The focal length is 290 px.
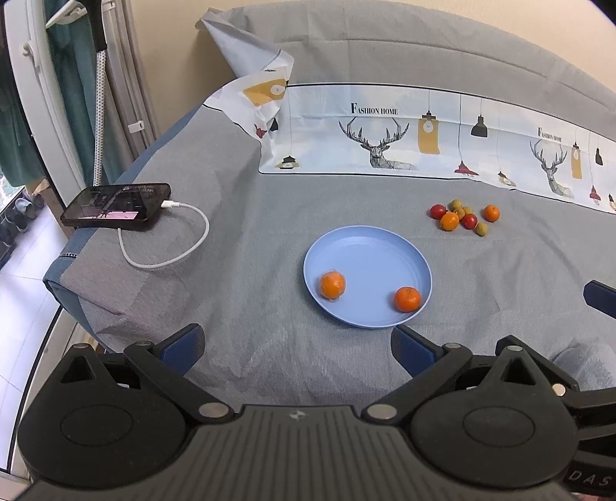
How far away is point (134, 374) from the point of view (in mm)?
80

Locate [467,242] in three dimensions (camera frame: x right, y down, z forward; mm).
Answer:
(312, -28, 469)

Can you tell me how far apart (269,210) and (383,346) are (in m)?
0.326

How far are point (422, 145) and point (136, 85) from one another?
92.8 centimetres

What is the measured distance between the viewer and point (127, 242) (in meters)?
0.270

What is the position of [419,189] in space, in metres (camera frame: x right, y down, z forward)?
(0.263, -0.150, 0.584)

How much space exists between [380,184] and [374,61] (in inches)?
12.90

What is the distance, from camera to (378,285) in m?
0.408

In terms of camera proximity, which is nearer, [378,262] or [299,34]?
[378,262]

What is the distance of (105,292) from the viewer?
0.226 m

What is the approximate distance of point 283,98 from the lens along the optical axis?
64.3 centimetres

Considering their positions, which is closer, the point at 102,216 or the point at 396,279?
the point at 102,216

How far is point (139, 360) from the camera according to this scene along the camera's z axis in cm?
7.7

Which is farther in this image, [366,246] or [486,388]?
[366,246]

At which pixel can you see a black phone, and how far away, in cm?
(116, 206), 28.9 cm

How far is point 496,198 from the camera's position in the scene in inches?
22.00

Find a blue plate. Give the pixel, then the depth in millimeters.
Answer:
[370,251], 453 millimeters

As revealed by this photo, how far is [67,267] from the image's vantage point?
0.228m

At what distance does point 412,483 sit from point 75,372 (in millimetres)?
100

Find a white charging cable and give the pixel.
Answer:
[188, 252]
